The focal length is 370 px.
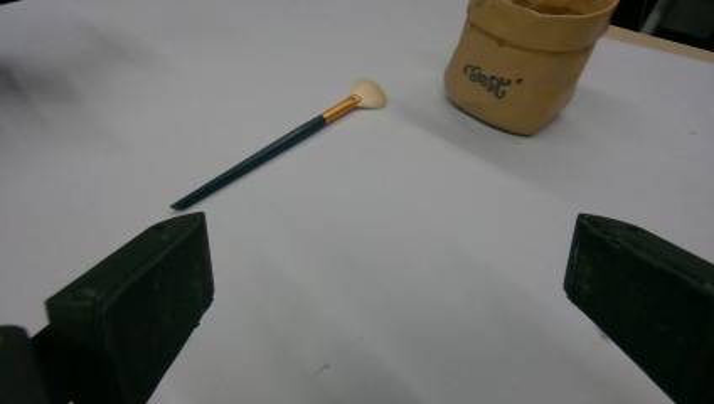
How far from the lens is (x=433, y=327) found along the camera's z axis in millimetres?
152

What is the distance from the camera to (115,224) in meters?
0.191

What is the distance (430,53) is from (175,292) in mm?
307

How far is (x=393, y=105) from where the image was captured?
0.868 ft

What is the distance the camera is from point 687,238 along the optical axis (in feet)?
0.590

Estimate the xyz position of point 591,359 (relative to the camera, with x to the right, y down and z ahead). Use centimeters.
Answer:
(9.2, 6.2, 14.2)

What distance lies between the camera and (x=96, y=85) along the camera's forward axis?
0.947 feet

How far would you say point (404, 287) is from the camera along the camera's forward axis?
0.542 ft

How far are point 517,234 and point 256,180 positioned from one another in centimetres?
14.5

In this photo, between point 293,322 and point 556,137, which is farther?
point 556,137

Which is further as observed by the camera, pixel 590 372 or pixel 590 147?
pixel 590 147

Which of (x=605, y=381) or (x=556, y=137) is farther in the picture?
(x=556, y=137)

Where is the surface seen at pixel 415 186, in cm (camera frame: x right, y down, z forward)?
(3.3, -0.9, 20.8)

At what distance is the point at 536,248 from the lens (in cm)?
17.8

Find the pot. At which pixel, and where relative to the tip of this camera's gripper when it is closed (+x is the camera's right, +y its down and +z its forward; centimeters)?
(527, 68), offset (8.8, -8.2, 9.3)

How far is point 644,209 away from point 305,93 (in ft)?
0.742

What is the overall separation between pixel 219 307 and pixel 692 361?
0.154 metres

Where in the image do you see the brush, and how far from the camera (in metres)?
(270, 152), 0.224 metres

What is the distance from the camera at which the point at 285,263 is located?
6.87 inches
